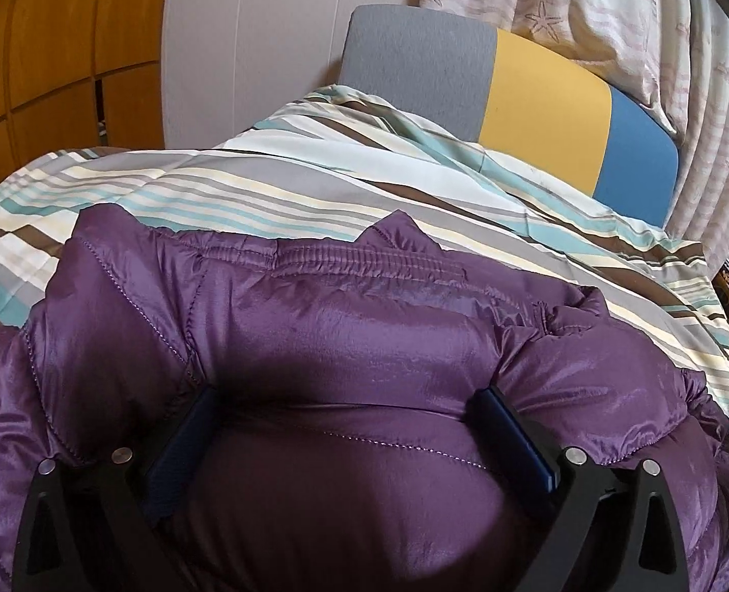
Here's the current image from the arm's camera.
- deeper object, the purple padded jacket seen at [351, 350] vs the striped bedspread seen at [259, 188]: The striped bedspread
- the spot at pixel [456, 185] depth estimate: 39.7cm
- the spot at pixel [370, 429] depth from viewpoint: 9.4cm
